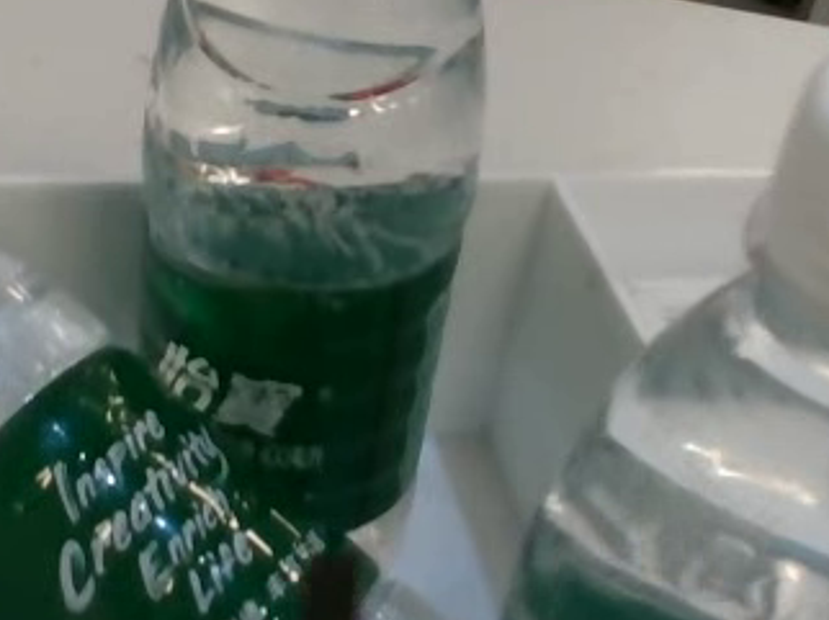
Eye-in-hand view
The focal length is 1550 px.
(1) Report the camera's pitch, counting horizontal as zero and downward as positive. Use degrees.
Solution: 37
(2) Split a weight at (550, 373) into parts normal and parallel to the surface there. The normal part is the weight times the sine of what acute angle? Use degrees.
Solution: 0
